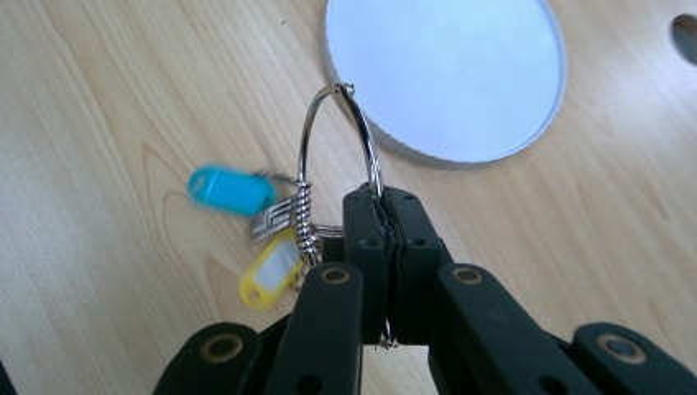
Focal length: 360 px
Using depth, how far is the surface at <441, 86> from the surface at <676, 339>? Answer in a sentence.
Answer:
The actual distance between the surface at <441, 86> and the surface at <676, 339> is close to 233 millimetres.
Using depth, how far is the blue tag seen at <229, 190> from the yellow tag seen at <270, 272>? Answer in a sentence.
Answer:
The actual distance between the blue tag seen at <229, 190> and the yellow tag seen at <270, 272> is close to 50 millimetres.
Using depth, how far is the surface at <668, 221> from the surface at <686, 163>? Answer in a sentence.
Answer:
The actual distance between the surface at <668, 221> and the surface at <686, 163> is close to 52 millimetres.
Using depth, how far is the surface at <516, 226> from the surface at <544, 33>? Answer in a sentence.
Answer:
The actual distance between the surface at <516, 226> and the surface at <544, 33> is close to 141 millimetres.
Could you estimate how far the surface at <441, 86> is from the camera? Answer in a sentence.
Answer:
The depth at the surface at <441, 86> is 225 millimetres.
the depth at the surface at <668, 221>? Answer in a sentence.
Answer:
Looking through the camera, the surface at <668, 221> is about 257 millimetres away.
